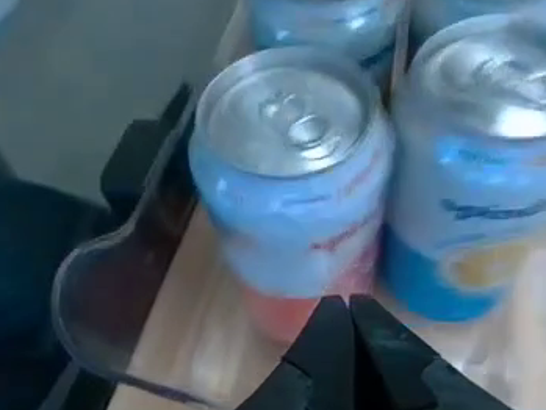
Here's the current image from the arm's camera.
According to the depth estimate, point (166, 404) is 232 millimetres from the camera.
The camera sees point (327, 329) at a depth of 86 millimetres.
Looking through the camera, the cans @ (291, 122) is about 154 millimetres away.
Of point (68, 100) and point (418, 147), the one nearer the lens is point (418, 147).
